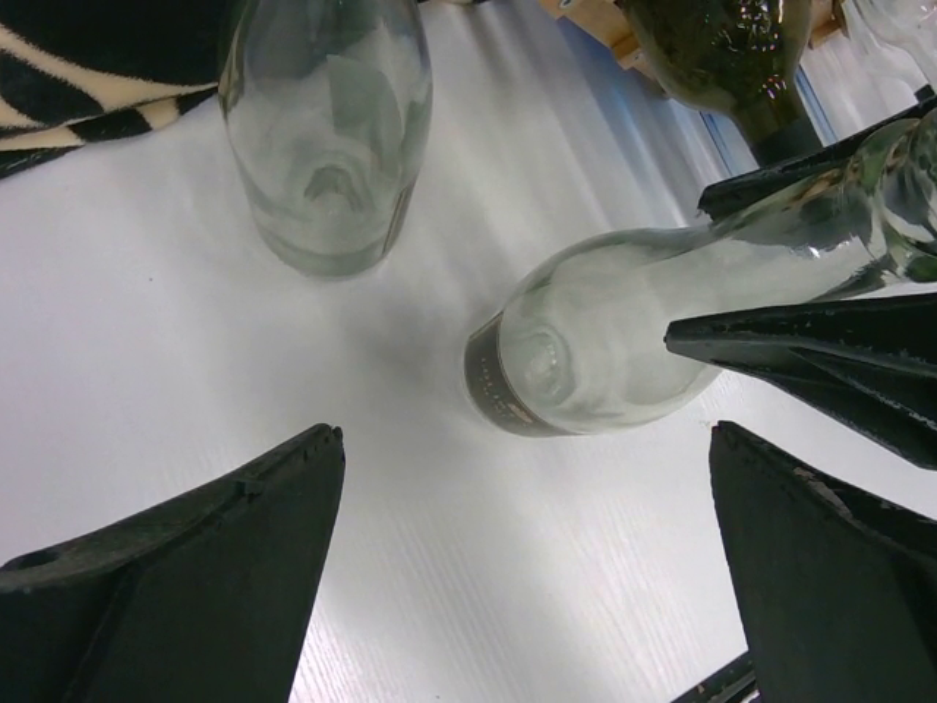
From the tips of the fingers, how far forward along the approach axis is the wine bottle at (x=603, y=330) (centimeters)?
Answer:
6.6 cm ahead.
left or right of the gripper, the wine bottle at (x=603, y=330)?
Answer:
Should be right.
